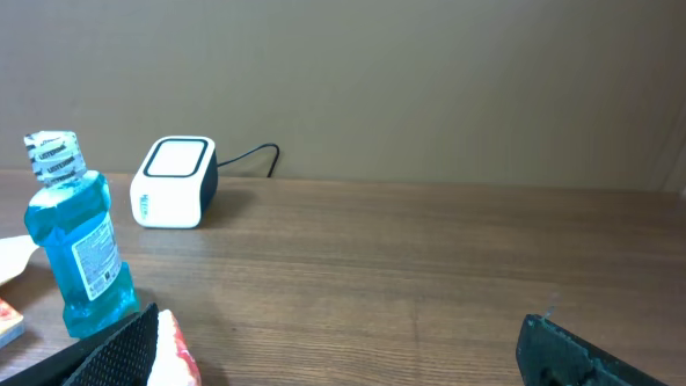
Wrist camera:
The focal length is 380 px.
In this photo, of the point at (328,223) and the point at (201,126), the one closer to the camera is the point at (328,223).
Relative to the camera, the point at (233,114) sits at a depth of 23.6 inches.
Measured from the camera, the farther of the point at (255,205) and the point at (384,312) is the point at (255,205).
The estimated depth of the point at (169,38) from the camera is 21.8 inches.
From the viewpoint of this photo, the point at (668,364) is 12.3 inches away.
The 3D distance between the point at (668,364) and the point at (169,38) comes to 27.1 inches.
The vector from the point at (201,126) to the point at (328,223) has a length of 11.1 inches.
